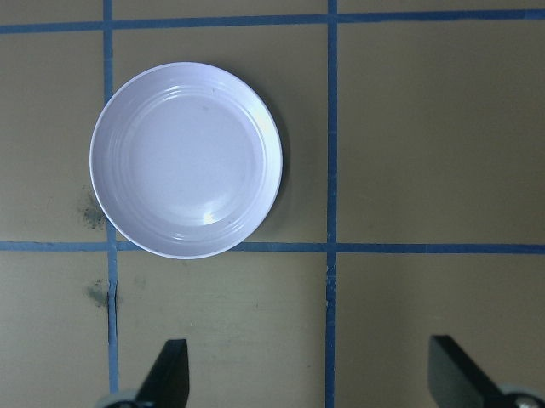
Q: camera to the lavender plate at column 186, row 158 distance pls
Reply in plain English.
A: Roughly 16.6 in.
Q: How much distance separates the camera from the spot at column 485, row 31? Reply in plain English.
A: Somewhere near 15.7 in.
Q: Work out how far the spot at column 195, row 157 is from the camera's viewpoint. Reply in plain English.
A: About 16.6 in.
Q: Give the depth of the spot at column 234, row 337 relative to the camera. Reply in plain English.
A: I'd estimate 16.9 in.
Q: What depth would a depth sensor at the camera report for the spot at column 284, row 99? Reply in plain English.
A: It's roughly 16.3 in from the lens.
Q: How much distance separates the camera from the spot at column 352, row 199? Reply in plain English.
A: That's 16.3 in.
